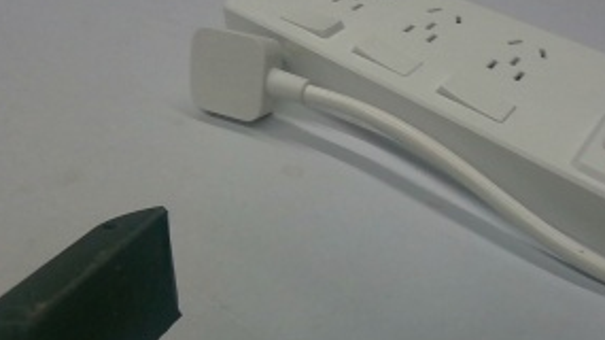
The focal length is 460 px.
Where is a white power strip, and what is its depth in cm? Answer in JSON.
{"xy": [478, 88], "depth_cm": 18.7}
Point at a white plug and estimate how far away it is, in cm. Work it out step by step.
Pixel: (228, 77)
Edge pixels: (225, 116), (238, 32)
Size in the image = √((238 - 225)² + (116 - 32)²) = 85 px
Physical size ≈ 3.6 cm
Depth = focal length × physical size / size in the image = 460 × 3.6 / 85 = 19.5 cm
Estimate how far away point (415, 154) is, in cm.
19.7
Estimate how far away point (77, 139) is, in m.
0.20
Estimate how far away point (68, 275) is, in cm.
6.4
